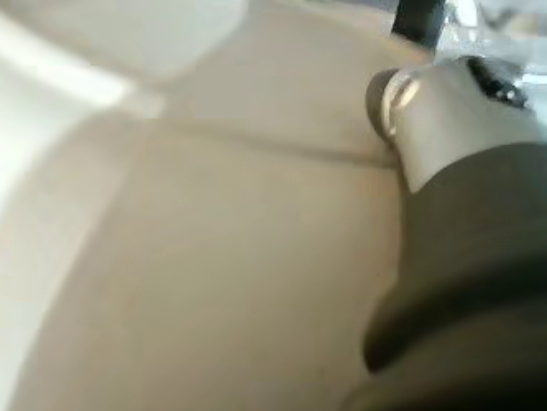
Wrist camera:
**Question:** depth check: the spot at pixel column 367, row 5 vs the spot at pixel column 209, row 392, which is farther
**Answer:** spot at pixel column 367, row 5

**Question:** Looking at this photo, what's the depth of the spot at pixel column 501, row 17 (centimetres)? Digits only.
**Answer:** 18

**Question:** Depth of the spot at pixel column 523, row 33 from the viewer (centimetres)? Digits only.
**Answer:** 18

